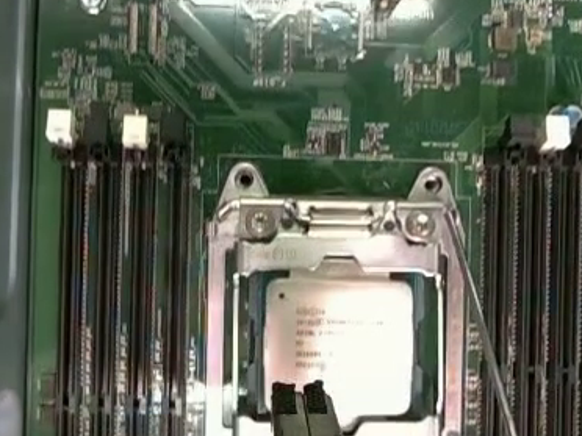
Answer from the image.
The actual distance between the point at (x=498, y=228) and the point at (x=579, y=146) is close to 3.3 centimeters.
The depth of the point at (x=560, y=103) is 19.1 centimeters.
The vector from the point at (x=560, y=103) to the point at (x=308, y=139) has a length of 7.8 centimeters.
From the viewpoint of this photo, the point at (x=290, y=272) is 18.0 centimeters away.
